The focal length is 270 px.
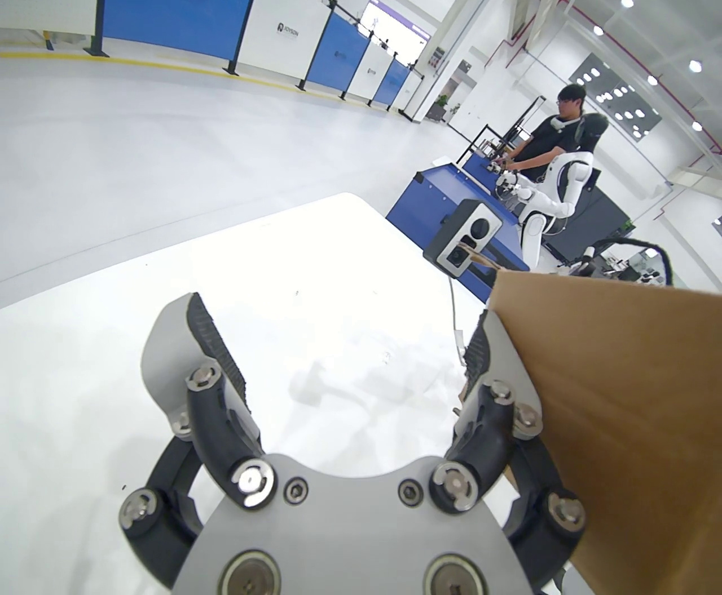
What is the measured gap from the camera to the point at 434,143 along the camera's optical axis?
5.211 meters

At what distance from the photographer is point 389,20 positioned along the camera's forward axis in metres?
4.441

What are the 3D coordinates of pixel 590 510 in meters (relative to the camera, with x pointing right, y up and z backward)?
(0.068, -0.058, -0.069)

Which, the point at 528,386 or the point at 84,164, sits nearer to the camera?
the point at 528,386

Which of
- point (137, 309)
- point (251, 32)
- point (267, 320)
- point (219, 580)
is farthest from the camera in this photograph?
point (251, 32)

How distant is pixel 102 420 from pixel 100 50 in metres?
3.089

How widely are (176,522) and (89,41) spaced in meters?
3.231

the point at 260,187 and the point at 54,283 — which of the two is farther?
the point at 260,187

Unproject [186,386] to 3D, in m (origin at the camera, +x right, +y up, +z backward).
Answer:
(-0.051, -0.026, -0.082)

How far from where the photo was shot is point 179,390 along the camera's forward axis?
0.082m

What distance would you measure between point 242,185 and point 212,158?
0.925 feet

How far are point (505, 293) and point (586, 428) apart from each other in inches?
2.20

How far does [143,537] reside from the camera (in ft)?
0.190

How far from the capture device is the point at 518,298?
0.105m

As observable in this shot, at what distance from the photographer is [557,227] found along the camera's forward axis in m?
2.162

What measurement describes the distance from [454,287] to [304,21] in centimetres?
417.1

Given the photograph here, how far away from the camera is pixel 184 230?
1.248 m

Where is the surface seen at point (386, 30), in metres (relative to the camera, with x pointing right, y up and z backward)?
(0.625, 4.882, -4.515)

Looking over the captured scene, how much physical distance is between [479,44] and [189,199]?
686.7cm

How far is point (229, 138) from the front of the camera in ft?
6.510

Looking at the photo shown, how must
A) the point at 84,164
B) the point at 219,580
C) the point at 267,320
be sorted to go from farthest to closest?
1. the point at 84,164
2. the point at 267,320
3. the point at 219,580

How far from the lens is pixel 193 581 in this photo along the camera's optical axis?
46 mm

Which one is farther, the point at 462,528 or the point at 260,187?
the point at 260,187
